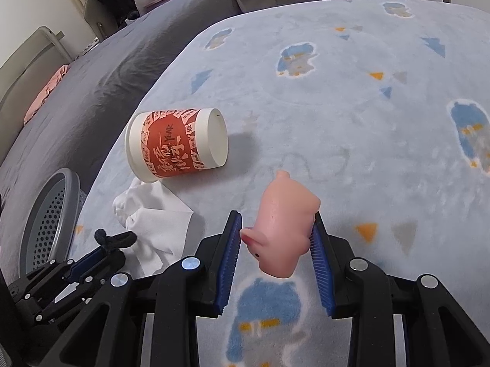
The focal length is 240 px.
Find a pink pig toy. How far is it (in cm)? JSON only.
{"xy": [277, 238], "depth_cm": 10.0}
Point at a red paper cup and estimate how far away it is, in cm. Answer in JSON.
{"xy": [166, 144], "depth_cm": 18.3}
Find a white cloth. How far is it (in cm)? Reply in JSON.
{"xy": [148, 210], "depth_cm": 18.6}
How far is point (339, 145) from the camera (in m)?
0.20
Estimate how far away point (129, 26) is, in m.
1.02
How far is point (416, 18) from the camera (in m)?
0.29
